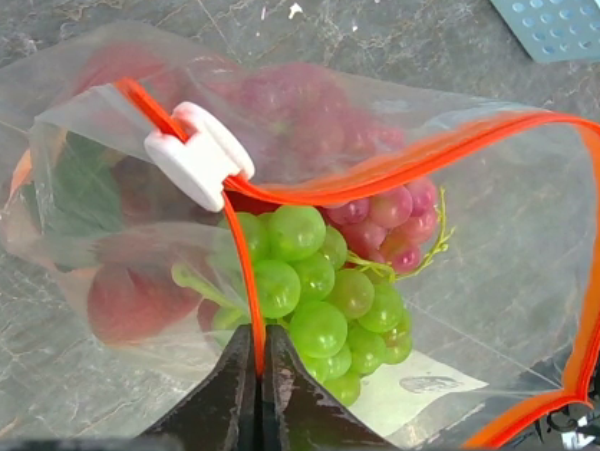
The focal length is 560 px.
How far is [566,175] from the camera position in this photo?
0.514m

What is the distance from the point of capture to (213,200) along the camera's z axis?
13.2 cm

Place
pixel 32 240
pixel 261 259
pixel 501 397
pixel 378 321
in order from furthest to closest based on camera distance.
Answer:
pixel 501 397 → pixel 32 240 → pixel 378 321 → pixel 261 259

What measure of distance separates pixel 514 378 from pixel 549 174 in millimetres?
185

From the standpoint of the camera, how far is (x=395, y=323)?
0.692ft

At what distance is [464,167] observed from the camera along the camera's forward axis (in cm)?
44.9

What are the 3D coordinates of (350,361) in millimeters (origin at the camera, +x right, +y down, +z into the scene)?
(18, 49, 199)

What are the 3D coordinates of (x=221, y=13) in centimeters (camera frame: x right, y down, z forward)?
(-4.7, -12.5, 33.7)

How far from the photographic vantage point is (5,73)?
0.924ft

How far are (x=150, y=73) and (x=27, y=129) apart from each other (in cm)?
7.3

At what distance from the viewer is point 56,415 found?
1.023 feet

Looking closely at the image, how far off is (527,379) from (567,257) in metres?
0.119

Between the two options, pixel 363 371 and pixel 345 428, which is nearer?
pixel 345 428

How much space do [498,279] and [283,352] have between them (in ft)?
1.339

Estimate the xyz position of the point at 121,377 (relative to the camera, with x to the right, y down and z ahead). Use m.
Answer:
(-0.108, 0.092, 0.329)

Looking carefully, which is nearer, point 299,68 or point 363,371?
point 363,371

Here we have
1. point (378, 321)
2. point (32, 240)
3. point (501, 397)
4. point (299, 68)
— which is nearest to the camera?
point (378, 321)

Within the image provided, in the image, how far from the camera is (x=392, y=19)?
0.399 m

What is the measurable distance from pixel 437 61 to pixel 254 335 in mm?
346

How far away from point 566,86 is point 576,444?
354 millimetres

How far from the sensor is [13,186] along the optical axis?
0.947 feet

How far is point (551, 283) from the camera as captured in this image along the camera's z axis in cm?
52.2

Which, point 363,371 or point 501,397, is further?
point 501,397
